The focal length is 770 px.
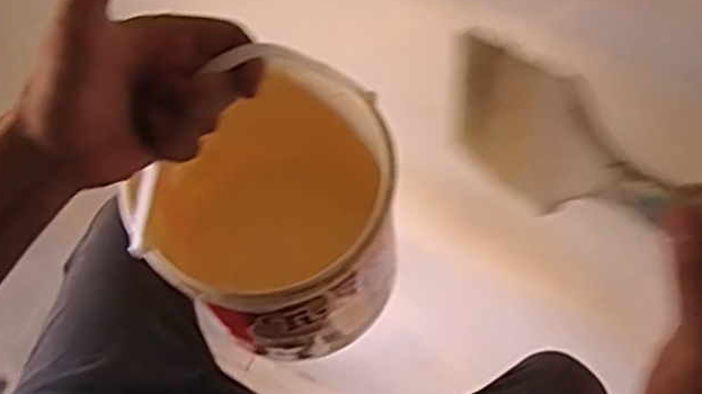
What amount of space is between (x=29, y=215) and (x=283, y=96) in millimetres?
256

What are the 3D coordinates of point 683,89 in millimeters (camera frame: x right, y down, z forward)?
(260, -84, 603)

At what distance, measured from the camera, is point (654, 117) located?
0.635 metres

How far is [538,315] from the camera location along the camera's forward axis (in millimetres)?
1175

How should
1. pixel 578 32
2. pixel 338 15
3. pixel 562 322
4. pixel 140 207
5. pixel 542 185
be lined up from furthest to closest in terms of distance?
1. pixel 562 322
2. pixel 338 15
3. pixel 578 32
4. pixel 140 207
5. pixel 542 185

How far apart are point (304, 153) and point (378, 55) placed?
151mm

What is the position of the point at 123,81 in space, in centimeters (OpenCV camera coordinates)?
(-11.0, -5.6, 37.2)

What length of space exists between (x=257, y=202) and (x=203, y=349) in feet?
0.458

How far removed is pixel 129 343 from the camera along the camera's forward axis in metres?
0.650

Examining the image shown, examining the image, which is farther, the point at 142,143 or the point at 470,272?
the point at 470,272

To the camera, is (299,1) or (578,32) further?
(299,1)

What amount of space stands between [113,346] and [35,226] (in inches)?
10.33

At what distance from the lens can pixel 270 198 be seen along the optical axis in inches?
25.44

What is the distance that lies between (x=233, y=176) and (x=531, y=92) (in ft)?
1.061

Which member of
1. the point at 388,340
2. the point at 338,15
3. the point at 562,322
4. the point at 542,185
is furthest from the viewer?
the point at 388,340

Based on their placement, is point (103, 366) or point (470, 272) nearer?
point (103, 366)

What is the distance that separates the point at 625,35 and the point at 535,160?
26.8 cm

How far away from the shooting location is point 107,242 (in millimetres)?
691

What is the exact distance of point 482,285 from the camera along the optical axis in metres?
1.227

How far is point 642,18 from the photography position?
0.569 metres

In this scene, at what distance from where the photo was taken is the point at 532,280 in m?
1.188

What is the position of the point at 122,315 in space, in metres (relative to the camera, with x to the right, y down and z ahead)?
(-0.198, 0.103, 0.663)

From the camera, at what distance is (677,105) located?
0.616 metres
